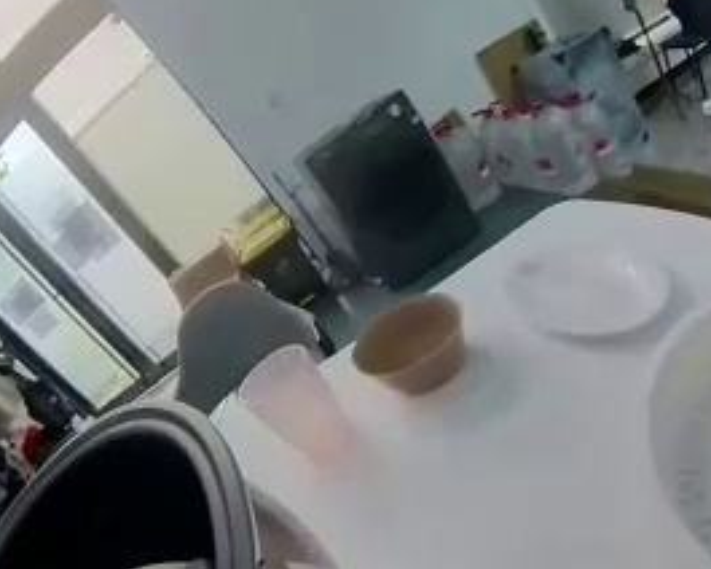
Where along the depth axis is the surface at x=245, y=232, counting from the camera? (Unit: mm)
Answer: 3482 millimetres.
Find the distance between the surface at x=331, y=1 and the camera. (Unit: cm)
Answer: 287.6 centimetres.
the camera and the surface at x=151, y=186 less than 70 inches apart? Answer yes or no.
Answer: No.
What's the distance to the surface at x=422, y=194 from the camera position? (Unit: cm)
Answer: 240.0 centimetres.
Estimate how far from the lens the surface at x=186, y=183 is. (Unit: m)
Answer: 3.251 metres.
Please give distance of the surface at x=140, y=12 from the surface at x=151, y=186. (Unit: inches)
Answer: 54.4 inches.
